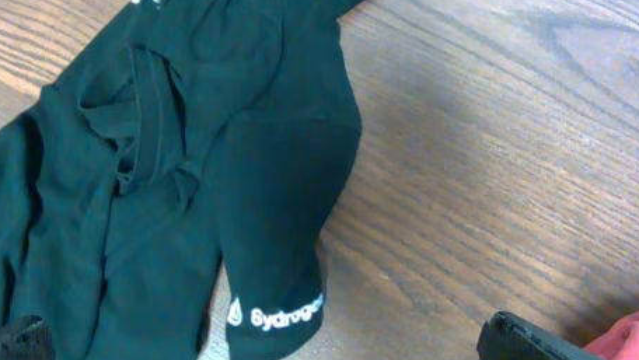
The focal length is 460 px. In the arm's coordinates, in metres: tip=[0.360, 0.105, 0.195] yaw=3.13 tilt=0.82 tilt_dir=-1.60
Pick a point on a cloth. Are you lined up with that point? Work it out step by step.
Cloth: pixel (170, 165)
Spot straight below the gripper: (261, 345)
Gap right in the picture ≈ -0.060 m
Gap up in the picture ≈ 0.110 m
Picture right, in the arm's axes = (cos(yaw), sin(yaw)) = (cos(3.13), sin(3.13)) = (-1.000, 0.012)
Picture up, in the arm's axes = (-sin(yaw), cos(yaw)) = (-0.012, -1.000)
Move = gap right * picture right + gap up * picture up = -0.060 * (-1.000, 0.012) + 0.110 * (-0.012, -1.000) = (0.059, -0.111) m
Target = tip + move = (0.360, 0.105) + (0.059, -0.111) = (0.419, -0.006) m
Length of the move = sqrt(0.059^2 + (-0.111)^2) = 0.126 m
Lined up (within 0.02 m)? 0.126 >= 0.02, so no
